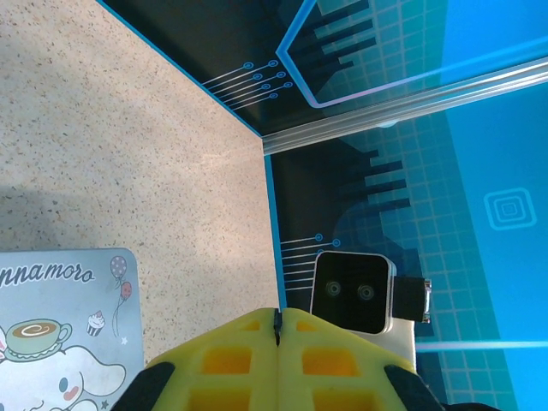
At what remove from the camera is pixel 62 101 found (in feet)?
1.06

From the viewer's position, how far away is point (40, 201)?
0.28 m

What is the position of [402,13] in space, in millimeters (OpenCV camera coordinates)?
(195, -290, 500)

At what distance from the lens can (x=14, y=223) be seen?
26.3cm

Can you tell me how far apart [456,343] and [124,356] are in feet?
2.05

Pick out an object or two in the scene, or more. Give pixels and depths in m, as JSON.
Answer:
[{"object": "key", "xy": [276, 322], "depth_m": 0.080}]

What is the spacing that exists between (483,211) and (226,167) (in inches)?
20.13

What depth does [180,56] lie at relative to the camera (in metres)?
0.53

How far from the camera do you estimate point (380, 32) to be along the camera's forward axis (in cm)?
53.4

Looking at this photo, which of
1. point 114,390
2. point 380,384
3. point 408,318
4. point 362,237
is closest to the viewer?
point 380,384

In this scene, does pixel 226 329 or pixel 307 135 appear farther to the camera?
pixel 307 135

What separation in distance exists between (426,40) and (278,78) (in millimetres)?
262

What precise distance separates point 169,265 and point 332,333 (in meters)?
0.38

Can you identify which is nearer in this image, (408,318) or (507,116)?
(408,318)

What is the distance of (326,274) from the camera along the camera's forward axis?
193 millimetres

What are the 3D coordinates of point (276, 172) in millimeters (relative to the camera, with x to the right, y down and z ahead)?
(8, -83, 852)

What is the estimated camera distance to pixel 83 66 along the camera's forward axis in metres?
0.35

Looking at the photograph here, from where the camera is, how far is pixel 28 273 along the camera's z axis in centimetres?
19.6
